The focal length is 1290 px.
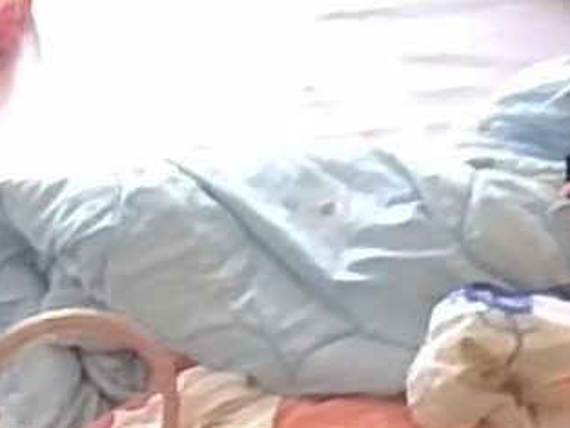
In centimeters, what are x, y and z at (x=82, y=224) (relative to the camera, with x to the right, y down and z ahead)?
(-16.1, 0.8, 103.0)

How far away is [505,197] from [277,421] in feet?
0.89

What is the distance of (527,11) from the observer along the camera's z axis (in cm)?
162.7

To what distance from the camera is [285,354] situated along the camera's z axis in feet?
3.22

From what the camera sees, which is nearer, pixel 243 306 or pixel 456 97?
pixel 243 306

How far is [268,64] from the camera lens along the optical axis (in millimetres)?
1621

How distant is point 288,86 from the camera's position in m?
1.58

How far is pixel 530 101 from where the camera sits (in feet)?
3.84

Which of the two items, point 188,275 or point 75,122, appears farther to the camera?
point 75,122

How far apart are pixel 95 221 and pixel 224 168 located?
0.44 m

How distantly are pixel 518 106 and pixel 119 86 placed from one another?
22.36 inches

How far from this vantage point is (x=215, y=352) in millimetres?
979

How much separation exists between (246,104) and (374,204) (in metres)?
0.54

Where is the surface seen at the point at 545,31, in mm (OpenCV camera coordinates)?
(325, -228, 1603)

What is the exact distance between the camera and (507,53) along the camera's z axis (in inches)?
62.82

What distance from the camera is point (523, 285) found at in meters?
0.99

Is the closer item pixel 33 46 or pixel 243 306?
pixel 243 306

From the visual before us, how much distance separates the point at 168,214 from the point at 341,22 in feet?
2.32

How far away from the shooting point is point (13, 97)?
1.53 meters

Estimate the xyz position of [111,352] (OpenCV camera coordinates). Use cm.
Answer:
(-13.7, 10.9, 103.7)

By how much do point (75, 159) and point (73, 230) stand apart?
1.380 feet
